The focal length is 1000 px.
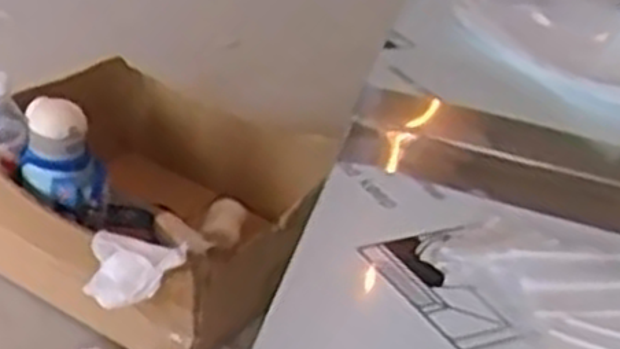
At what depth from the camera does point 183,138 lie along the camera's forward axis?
1.381 metres

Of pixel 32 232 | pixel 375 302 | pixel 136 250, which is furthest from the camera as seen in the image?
pixel 32 232

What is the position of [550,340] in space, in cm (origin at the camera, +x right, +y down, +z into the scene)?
(12.0, 8.4, 52.1)

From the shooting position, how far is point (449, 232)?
59.0 cm

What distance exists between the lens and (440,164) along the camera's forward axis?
2.276 ft

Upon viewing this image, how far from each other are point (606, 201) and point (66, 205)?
65.5 centimetres

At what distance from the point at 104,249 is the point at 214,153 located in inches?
13.44

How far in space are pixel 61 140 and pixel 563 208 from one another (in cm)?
64.9

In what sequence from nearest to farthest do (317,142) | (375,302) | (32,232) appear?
(375,302) → (32,232) → (317,142)

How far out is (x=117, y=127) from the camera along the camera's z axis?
146.1cm

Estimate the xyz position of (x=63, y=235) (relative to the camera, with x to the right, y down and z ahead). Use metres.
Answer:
(-0.281, 0.068, 1.115)

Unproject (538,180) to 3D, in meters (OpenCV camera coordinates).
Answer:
(0.148, 0.005, 0.691)

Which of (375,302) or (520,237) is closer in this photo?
(375,302)

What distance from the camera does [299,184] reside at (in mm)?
1282

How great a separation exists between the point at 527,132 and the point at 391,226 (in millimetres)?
183

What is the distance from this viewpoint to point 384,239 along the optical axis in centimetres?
57.4

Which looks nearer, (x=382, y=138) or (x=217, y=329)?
(x=382, y=138)

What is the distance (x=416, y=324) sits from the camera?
0.522m

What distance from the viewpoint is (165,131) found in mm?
1401

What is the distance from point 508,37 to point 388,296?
0.419 metres

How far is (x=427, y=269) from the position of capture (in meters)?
0.560

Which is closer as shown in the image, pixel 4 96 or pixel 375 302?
pixel 375 302

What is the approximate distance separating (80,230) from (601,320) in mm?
692
